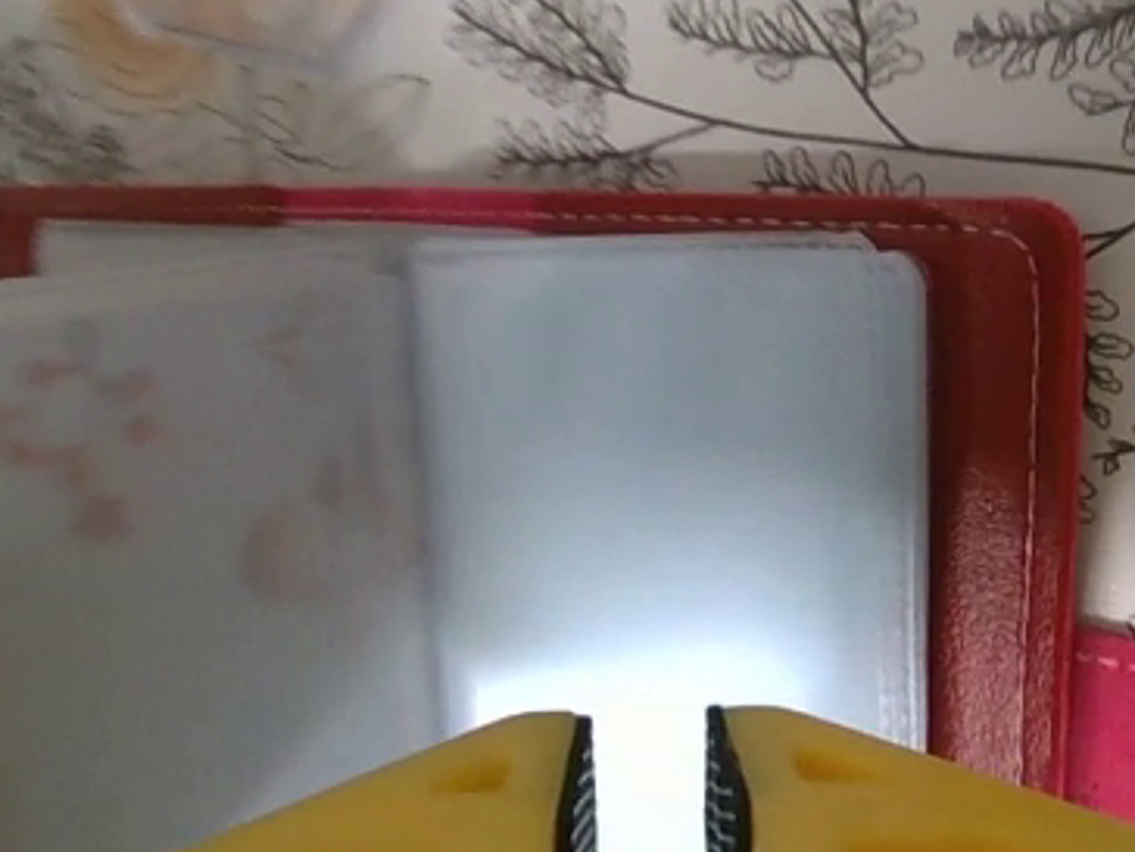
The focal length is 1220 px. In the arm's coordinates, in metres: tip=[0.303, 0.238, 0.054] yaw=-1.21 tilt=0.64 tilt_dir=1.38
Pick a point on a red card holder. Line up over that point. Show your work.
Red card holder: at (996, 260)
Where the gripper would land: (833, 613)
Gap right in the picture ≈ 0.015 m
Gap up in the picture ≈ 0.036 m
Picture right, in the arm's axes = (cos(yaw), sin(yaw)) = (cos(-1.21), sin(-1.21)) = (0.353, -0.936)
Picture up, in the arm's axes = (-sin(yaw), cos(yaw)) = (0.936, 0.353)
Move = gap right * picture right + gap up * picture up = 0.015 * (0.353, -0.936) + 0.036 * (0.936, 0.353) = (0.039, -0.001) m
New position = tip + move = (0.303, 0.238) + (0.039, -0.001) = (0.342, 0.237) m
Distance to move = sqrt(0.039^2 + (-0.001)^2) = 0.039 m
Lined up before the move (within 0.02 m)? 0.039 >= 0.02, so no
